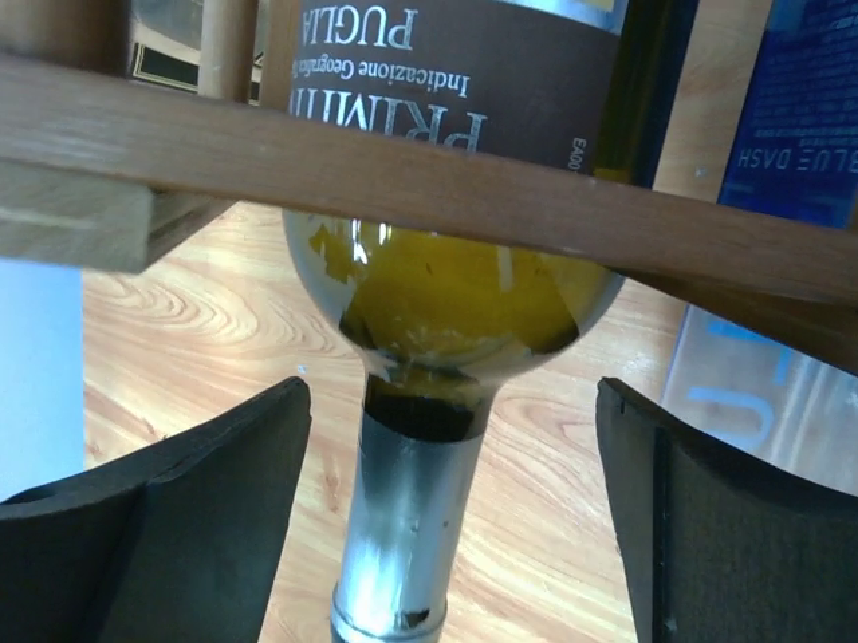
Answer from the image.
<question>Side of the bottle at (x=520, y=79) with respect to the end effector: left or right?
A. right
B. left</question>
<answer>A</answer>
